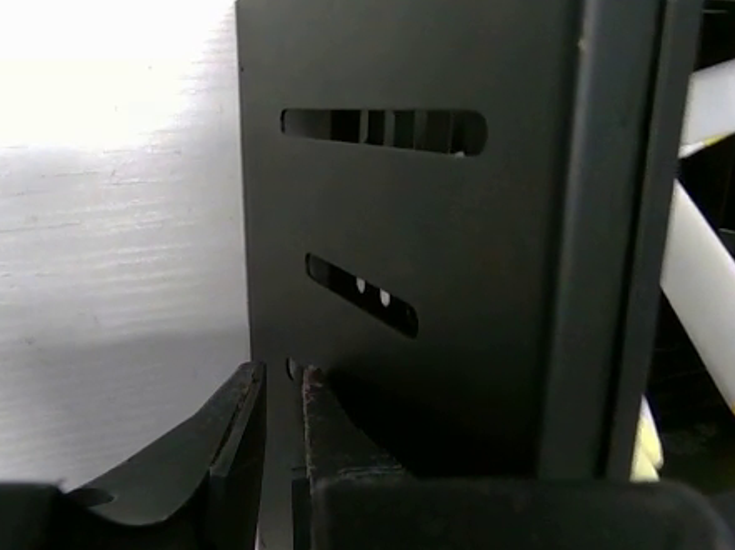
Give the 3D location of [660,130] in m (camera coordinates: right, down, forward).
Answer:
(0.037, -0.018, 0.087)

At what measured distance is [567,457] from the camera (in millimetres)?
97

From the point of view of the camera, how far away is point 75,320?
0.177 m

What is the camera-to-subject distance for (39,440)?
0.589ft

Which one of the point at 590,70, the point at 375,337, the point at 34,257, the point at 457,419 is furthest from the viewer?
the point at 34,257

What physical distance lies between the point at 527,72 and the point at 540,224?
0.020m

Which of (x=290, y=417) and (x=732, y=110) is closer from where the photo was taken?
(x=732, y=110)

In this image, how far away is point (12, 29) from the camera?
0.156 metres

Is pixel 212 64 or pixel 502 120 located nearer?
pixel 502 120

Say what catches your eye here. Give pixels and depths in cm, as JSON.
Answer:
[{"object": "yellow-tipped sticks", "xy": [722, 317], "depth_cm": 14.1}, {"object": "black bin", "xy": [414, 235], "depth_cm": 11.7}]

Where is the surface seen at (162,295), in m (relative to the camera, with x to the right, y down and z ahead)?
(-0.060, 0.006, 0.187)

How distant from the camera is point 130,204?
0.583 feet

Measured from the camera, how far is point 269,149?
16.9 cm

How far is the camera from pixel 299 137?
0.507 ft

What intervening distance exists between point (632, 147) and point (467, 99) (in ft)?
0.081

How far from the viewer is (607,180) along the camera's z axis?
0.289 feet

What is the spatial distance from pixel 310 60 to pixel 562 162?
0.244 feet

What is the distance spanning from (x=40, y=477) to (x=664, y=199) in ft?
0.583
